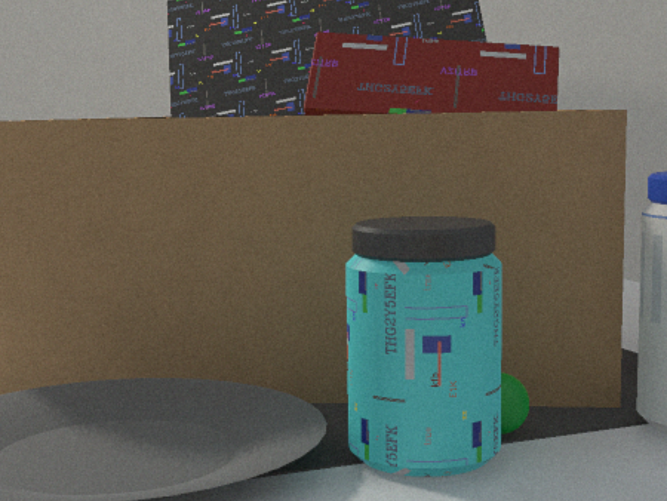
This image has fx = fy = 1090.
The plate at (x=107, y=442) sits 22.3 inches from the camera.
Of point (x=286, y=227) and the jar at (x=424, y=344), the one nearer the lens is the jar at (x=424, y=344).
Looking at point (x=0, y=349) and point (x=660, y=295), the camera sits closer to point (x=660, y=295).
